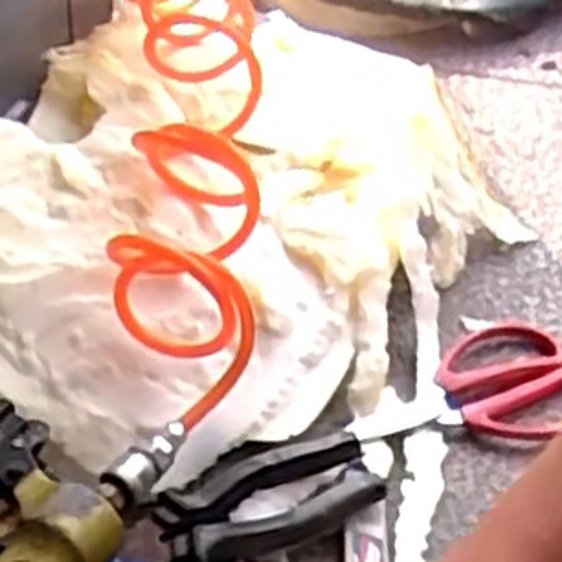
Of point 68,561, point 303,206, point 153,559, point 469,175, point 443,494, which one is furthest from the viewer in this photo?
point 469,175

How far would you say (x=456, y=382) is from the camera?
0.731 metres

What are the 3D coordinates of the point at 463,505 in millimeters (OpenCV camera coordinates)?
(105, 130, 668)

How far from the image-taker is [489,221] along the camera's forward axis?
2.812 feet

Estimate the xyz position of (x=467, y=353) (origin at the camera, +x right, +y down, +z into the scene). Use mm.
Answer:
(121, 48, 760)

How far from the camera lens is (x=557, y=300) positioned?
2.693 ft

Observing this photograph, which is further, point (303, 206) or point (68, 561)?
point (303, 206)

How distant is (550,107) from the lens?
3.390ft

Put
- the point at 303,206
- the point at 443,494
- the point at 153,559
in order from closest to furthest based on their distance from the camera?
1. the point at 153,559
2. the point at 443,494
3. the point at 303,206

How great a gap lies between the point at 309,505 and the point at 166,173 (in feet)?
0.734

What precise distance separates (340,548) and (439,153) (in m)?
0.320

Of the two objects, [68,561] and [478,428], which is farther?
[478,428]

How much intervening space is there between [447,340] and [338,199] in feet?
0.396

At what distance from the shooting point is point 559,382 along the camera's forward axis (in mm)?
745

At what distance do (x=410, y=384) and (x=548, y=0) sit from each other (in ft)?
1.848

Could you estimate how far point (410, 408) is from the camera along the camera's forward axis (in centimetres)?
70.7

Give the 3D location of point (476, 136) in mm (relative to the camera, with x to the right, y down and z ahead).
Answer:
(165, -121, 990)

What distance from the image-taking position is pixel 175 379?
2.186ft

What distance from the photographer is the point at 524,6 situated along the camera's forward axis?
1.135 metres

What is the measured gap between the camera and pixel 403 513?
25.81 inches

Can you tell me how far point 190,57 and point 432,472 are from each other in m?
0.339

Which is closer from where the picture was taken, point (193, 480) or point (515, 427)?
point (193, 480)

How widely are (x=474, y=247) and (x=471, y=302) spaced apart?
0.167 ft
